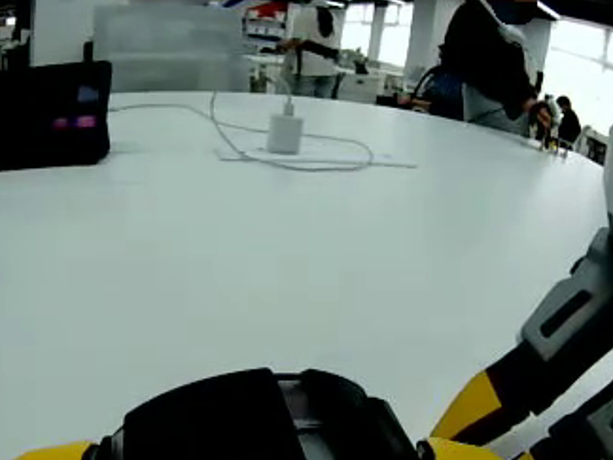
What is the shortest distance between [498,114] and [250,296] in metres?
1.456

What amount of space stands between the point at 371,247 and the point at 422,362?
138 mm

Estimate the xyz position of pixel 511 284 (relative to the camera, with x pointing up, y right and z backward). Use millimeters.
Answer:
(-46, 186, -325)

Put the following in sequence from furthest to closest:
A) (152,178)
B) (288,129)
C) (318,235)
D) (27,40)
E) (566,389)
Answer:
1. (27,40)
2. (288,129)
3. (152,178)
4. (318,235)
5. (566,389)

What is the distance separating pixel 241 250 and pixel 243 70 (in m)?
0.992

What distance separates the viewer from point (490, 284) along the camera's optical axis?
319 millimetres

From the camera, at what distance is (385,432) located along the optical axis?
84mm

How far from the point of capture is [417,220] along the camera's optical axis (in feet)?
1.372

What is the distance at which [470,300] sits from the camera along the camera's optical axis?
292 millimetres

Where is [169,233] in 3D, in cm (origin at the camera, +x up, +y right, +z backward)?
(-0.2, -11.0, -30.9)

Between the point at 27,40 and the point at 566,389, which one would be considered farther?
the point at 27,40

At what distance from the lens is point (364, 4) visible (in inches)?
228.54

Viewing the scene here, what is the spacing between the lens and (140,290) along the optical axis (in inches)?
9.42

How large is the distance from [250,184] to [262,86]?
343.6 cm

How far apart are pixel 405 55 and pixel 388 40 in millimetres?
375

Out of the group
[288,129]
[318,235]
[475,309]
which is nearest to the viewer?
[475,309]

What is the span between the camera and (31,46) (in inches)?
137.25

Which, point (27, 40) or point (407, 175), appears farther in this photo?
point (27, 40)

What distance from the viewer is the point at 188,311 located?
0.756 ft

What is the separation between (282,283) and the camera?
27.4 cm

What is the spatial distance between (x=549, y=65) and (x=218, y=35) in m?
6.025

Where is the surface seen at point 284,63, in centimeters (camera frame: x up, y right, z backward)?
(129.6, -14.7, -292.6)

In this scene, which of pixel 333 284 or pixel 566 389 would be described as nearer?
pixel 566 389
